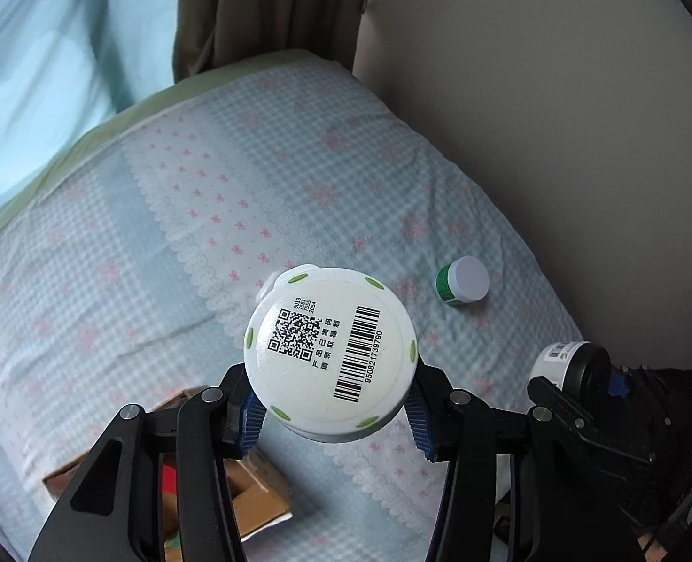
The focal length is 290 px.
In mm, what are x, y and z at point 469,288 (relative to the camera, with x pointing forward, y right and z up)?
(400, 182, -12)

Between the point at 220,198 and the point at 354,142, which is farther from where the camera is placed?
the point at 354,142

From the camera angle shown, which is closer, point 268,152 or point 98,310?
point 98,310

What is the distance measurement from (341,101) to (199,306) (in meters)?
0.48

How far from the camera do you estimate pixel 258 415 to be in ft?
0.29

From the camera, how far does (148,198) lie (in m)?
0.37

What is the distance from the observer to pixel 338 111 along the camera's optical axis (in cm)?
50.9

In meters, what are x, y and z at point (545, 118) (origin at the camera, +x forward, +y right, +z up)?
(0.407, 0.402, 0.319)

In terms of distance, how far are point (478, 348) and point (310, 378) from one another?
0.41 meters

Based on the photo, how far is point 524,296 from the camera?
476 mm

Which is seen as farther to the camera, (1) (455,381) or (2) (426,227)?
(2) (426,227)

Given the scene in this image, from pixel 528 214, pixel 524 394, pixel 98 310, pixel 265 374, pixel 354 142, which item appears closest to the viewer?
pixel 265 374

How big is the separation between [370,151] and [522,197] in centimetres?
37.7

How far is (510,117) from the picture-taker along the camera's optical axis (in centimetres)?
47.0

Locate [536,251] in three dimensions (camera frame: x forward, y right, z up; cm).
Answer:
(61.5, 48.2, 7.1)

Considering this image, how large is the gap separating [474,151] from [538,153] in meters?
0.17

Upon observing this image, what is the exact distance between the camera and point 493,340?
431 millimetres

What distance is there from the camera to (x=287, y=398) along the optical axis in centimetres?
7.8

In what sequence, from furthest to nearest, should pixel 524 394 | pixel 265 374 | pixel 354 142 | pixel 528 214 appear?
pixel 528 214
pixel 354 142
pixel 524 394
pixel 265 374

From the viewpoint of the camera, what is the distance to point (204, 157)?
0.41 m

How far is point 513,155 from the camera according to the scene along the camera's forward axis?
1.719 feet

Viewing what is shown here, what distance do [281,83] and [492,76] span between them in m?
0.45

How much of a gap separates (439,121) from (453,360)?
56.7 centimetres
